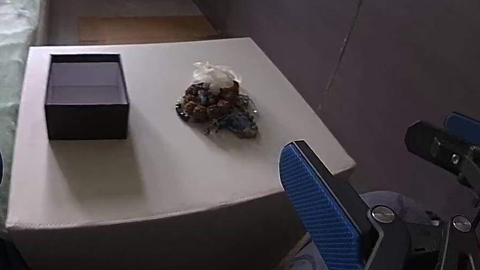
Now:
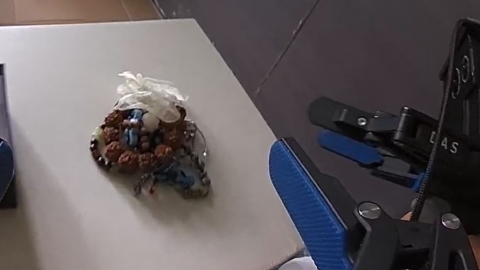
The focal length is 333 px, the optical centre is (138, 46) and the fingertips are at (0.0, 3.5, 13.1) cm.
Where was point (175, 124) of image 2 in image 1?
[230, 88]
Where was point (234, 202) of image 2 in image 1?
[276, 142]
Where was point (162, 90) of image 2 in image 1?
[221, 67]
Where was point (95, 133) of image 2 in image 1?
[179, 101]
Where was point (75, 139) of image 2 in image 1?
[165, 104]
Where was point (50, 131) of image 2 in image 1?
[149, 100]
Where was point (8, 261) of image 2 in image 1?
[118, 167]
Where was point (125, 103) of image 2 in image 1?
[197, 80]
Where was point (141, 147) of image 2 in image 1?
[208, 103]
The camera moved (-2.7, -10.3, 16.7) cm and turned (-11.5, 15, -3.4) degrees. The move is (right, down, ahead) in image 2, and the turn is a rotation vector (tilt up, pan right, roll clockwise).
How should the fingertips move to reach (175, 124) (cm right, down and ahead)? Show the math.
Match in image 1: (230, 88)
Lens distortion: small
Corrected for the turn = (230, 88) rotated by (11.5, -15, 3.4) degrees = (140, 23)
Parallax in y = 23 - 124 = -101 px
Pixels from centre = 23 - 46 = -23 px
Depth = (focal length · move down - pixels from centre · move ahead) / parallax = (333 · (-10.3) - (-23) · 16.7) / (-101) = (-3429.9 - (-384.1)) / (-101) = -3045.8 / (-101) = 30.2 cm
Right of the camera ≈ 3.5 cm
Down from the camera ≈ 7.2 cm
Offset = (right, down, depth) - fingertips = (3.5, 7.2, 30.2) - (0.0, 3.5, 13.1) = (3.5, 3.7, 17.1) cm
Between the fingers? no
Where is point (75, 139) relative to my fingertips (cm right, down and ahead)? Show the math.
Match in image 1: (165, 104)
Lens distortion: small
Corrected for the turn = (165, 104) rotated by (11.5, -15, 3.4) degrees = (76, 35)
Parallax in y = 35 - 139 = -104 px
Pixels from centre = 35 - 46 = -11 px
Depth = (focal length · move down - pixels from centre · move ahead) / parallax = (333 · (-10.3) - (-11) · 16.7) / (-104) = (-3429.9 - (-183.7)) / (-104) = -3246.2 / (-104) = 31.2 cm
Right of the camera ≈ -6.2 cm
Down from the camera ≈ 9.1 cm
Offset = (right, down, depth) - fingertips = (-6.2, 9.1, 31.2) - (0.0, 3.5, 13.1) = (-6.2, 5.6, 18.1) cm
Between the fingers? no
